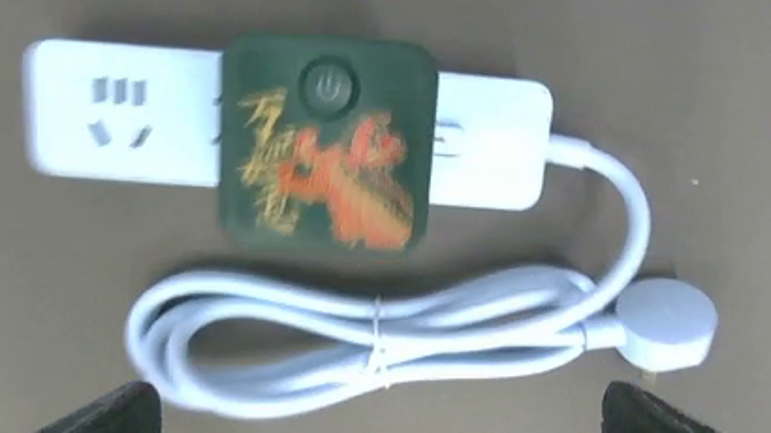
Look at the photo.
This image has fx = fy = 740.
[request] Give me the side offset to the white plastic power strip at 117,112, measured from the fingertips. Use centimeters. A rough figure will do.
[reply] left: 9 cm
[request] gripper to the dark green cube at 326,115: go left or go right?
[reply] left
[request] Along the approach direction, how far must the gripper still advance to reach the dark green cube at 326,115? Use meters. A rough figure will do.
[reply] approximately 0.07 m
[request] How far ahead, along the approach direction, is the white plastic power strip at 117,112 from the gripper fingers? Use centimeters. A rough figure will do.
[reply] approximately 12 cm
